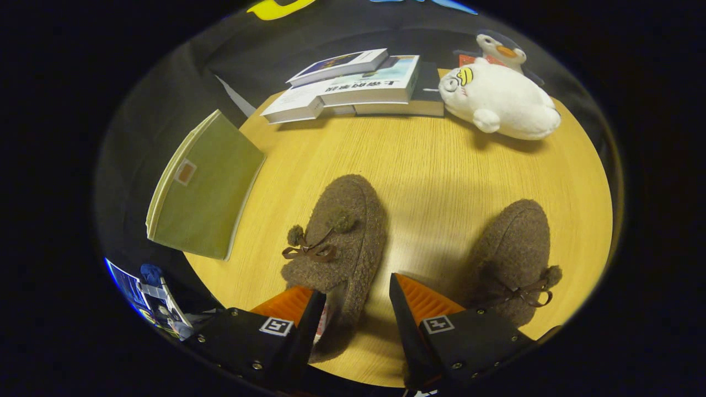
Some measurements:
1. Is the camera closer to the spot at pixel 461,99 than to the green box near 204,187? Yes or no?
yes
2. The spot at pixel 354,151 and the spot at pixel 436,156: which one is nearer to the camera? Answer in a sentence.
The spot at pixel 436,156 is in front.
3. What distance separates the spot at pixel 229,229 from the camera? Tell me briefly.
Depth: 27.5 cm.
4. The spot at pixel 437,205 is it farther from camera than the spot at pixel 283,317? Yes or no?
yes
